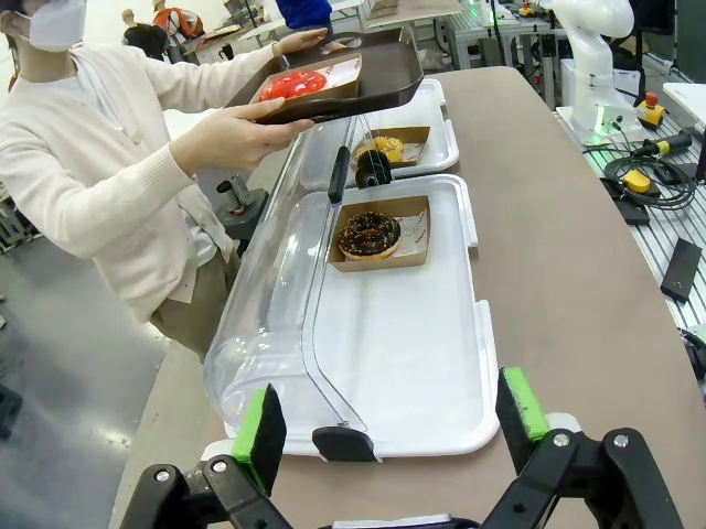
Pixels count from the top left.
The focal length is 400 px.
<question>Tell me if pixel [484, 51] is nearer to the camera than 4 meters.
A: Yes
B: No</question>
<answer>A</answer>
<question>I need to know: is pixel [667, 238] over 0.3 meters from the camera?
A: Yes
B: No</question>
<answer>A</answer>
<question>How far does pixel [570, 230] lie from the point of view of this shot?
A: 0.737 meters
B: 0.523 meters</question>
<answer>B</answer>
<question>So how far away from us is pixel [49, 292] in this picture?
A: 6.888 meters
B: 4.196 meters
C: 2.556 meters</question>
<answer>C</answer>
